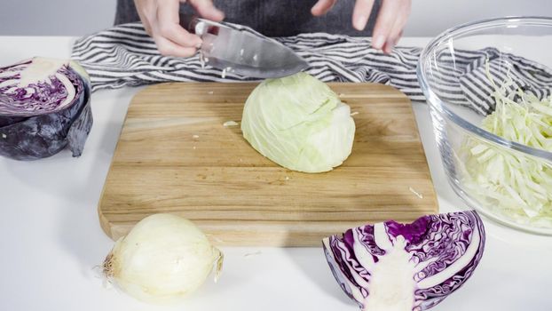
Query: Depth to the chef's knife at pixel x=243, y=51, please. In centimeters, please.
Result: 111.9 cm
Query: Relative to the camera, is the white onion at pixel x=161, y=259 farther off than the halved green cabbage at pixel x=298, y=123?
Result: No
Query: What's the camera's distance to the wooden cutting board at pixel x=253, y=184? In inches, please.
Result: 42.4 in
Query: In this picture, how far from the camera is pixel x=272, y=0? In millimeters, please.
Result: 1366 mm
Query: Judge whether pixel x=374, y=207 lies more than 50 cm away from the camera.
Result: Yes
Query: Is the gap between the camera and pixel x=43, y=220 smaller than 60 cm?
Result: No
